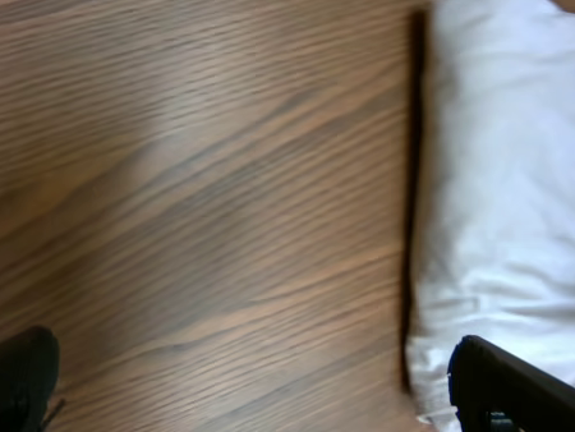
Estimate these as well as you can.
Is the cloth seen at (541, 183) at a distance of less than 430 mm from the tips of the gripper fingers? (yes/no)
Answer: yes
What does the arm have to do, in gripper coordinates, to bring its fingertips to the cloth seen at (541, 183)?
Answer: right 201 mm, then down 43 mm, then forward 198 mm
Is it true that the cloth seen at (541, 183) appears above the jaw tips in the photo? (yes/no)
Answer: yes
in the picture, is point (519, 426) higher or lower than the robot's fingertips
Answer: lower
